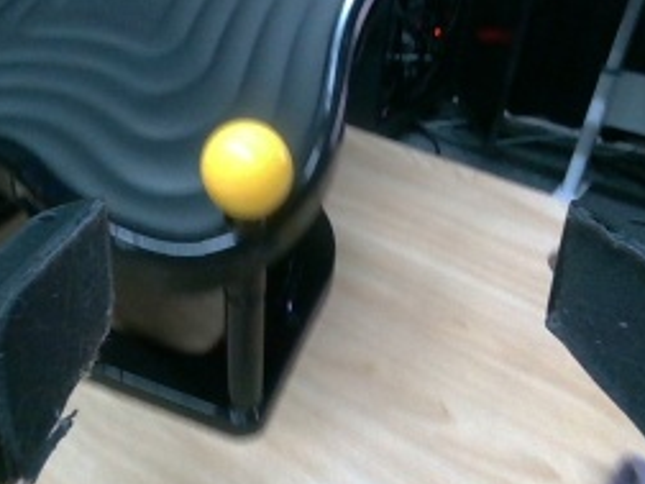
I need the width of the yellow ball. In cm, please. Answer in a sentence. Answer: For the yellow ball, the width is 3.1 cm.
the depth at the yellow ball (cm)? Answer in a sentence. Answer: The yellow ball appears at a camera distance of 18.0 cm.
